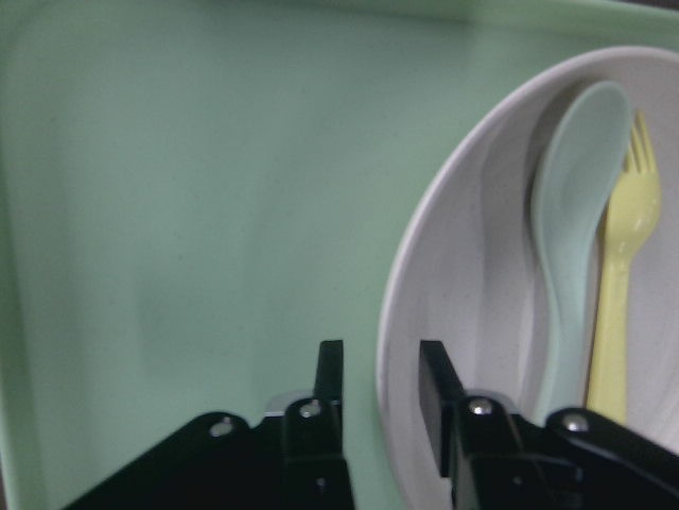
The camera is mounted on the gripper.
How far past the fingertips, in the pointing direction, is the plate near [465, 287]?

10 mm

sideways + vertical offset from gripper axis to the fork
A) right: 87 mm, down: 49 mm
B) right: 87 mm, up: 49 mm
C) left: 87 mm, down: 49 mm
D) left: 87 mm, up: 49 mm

B

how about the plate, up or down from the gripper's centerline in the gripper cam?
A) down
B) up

B

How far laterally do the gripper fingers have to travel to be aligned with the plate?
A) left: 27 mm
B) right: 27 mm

B

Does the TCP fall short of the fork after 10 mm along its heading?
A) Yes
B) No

A

